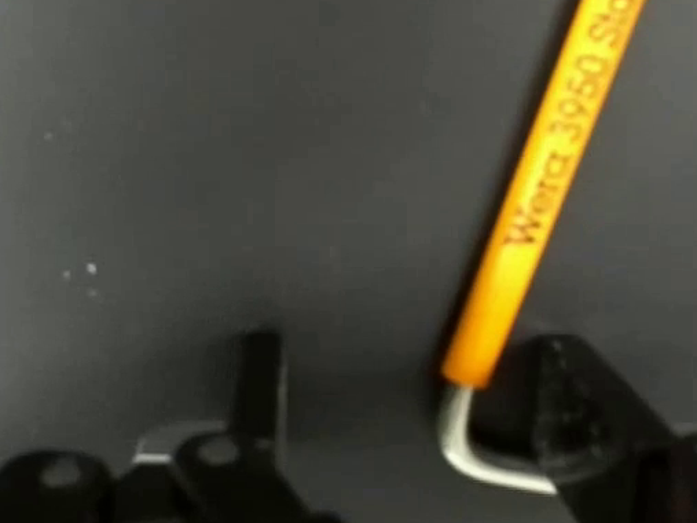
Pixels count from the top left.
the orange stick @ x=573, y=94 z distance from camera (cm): 15.6
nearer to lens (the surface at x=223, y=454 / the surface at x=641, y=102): surface at x=223, y=454
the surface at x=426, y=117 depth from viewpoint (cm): 15.9
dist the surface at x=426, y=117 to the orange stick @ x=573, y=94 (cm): 2.2
